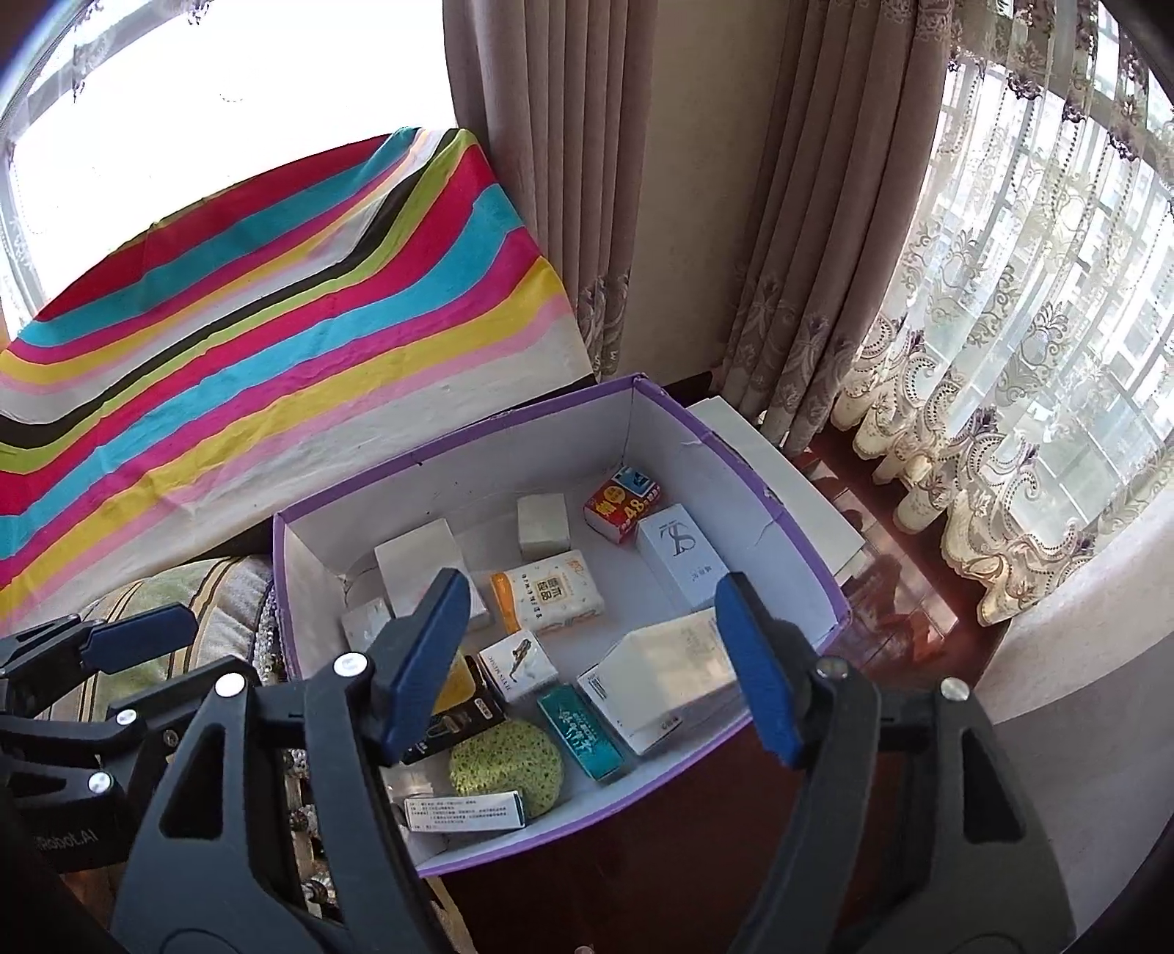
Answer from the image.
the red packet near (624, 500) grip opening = 43 millimetres
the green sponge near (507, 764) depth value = 247 millimetres
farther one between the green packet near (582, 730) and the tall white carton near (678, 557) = The tall white carton
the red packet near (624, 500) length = 64 millimetres
